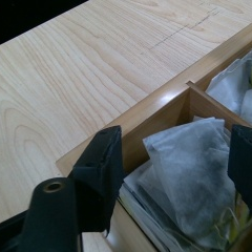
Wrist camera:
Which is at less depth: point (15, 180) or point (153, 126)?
point (153, 126)

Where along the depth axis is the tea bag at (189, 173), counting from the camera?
10.4 centimetres

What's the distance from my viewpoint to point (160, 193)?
11.3 centimetres

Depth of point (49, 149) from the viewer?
21.0 centimetres

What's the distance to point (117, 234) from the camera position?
9.4 centimetres

